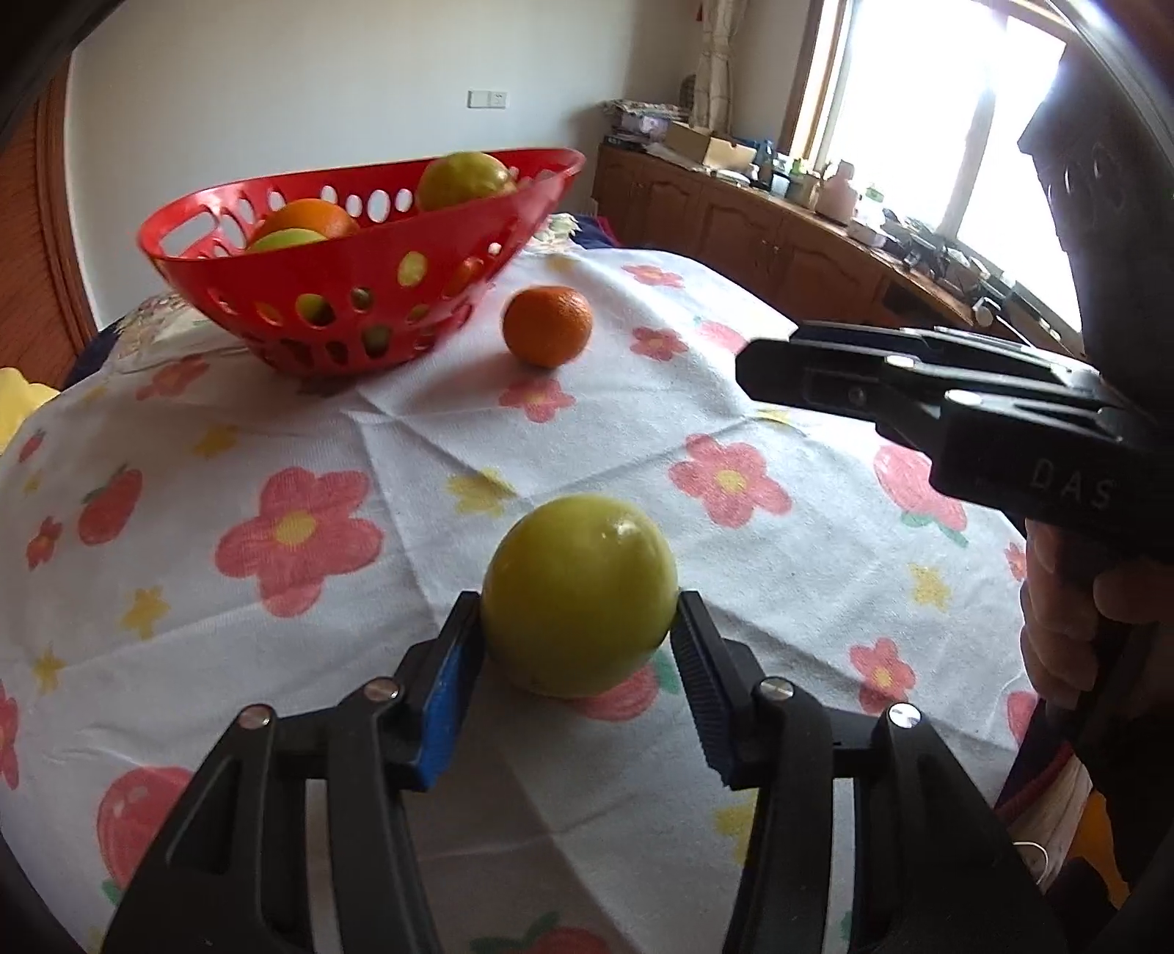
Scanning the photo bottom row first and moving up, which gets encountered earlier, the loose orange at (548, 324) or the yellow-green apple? The yellow-green apple.
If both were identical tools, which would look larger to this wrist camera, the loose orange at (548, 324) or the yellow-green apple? The yellow-green apple.
